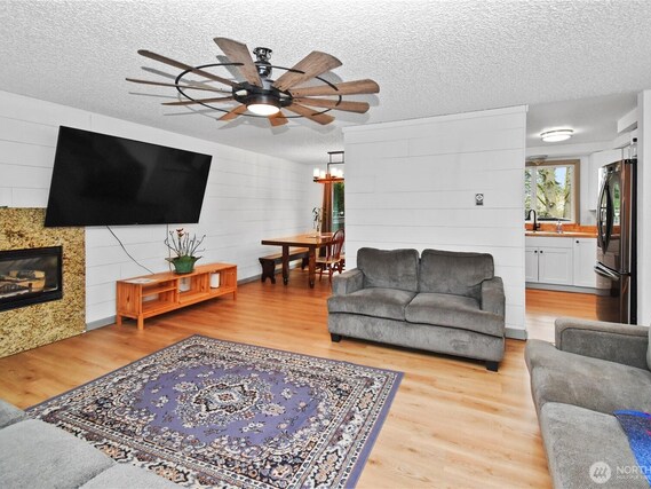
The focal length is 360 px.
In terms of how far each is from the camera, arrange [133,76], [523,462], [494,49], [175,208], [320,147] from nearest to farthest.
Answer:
[523,462], [494,49], [133,76], [175,208], [320,147]

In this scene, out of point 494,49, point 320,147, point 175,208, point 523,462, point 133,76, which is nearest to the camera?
point 523,462

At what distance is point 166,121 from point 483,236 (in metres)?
3.93

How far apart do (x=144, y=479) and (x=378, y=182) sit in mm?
3839

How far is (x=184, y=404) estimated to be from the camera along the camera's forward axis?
2.45 m

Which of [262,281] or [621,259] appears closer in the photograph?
[621,259]

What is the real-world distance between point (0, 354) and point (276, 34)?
3.59 meters

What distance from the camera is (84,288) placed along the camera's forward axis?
391 cm

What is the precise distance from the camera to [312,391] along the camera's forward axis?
2.62 m

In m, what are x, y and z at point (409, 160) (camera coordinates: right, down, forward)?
(0.99, -0.99, 4.24)

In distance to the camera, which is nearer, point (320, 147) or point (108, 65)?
point (108, 65)

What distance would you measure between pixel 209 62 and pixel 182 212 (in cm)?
273

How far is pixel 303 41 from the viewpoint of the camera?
2267 mm

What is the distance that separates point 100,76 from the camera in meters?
2.87

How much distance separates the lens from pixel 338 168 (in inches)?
288

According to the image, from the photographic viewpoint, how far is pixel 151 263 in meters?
4.72

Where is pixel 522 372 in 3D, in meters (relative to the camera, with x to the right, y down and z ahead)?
(1.61, 1.05, 2.91)

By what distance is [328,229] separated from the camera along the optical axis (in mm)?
8718

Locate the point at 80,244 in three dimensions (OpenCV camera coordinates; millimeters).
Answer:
(-2611, 1, 3851)

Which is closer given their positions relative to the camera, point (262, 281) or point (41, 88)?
point (41, 88)

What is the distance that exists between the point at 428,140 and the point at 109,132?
143 inches

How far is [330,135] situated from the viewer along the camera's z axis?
5055 millimetres

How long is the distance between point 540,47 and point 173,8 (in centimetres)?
226
